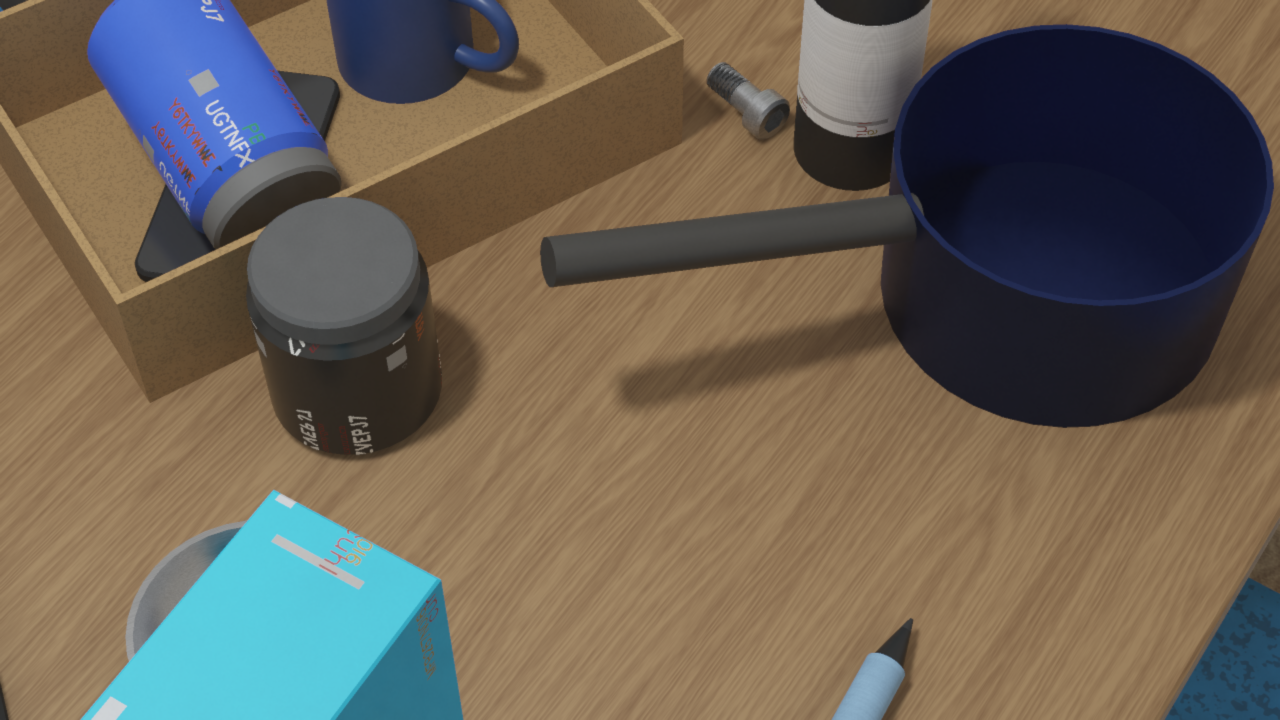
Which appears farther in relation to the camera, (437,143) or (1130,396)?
(437,143)

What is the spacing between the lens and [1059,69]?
101.0 cm

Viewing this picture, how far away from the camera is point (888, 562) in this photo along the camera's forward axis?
0.925m

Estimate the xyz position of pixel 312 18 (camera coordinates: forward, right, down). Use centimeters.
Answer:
(112.6, -17.7, -18.4)

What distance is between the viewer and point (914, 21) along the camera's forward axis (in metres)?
0.970

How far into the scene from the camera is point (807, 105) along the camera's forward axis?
102.7cm

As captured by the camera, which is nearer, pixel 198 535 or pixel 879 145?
pixel 198 535

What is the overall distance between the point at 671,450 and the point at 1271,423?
0.916 ft

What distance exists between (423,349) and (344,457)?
0.071 m

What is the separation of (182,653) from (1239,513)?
55.7 centimetres

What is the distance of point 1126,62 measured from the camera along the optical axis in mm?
997

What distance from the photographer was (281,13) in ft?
3.703

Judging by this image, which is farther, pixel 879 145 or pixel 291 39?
pixel 291 39

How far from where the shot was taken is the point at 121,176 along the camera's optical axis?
105.9 centimetres

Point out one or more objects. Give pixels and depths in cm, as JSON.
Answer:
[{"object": "pot", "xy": [1036, 207], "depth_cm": 104.3}, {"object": "jar", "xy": [344, 325], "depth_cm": 88.3}]

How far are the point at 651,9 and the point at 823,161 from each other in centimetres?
11.5

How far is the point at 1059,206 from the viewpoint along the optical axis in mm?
1043

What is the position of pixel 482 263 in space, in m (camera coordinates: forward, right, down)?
(1.028, -0.078, -0.048)
